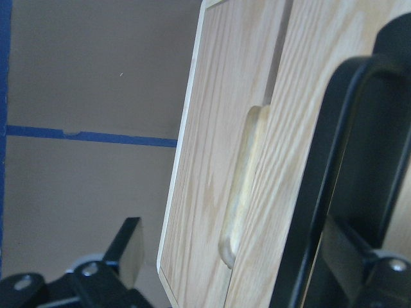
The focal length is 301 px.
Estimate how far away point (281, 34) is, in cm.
20.2
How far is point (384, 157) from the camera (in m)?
0.124
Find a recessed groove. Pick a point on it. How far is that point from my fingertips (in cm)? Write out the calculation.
Where the fingertips would meet: at (232, 226), depth ≈ 15.9 cm
Recessed groove: at (247, 180), depth ≈ 22.4 cm
Ahead = object depth - fingertip depth = 22.4 - 15.9 = 6.5 cm
Right of the fingertips ≈ 1.6 cm
Down from the fingertips ≈ -1.8 cm
Distance = sqrt(ahead^2 + right^2 + down^2) = sqrt(6.5^2 + 1.6^2 + (-1.8)^2) = 6.9 cm
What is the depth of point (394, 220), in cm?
12.4
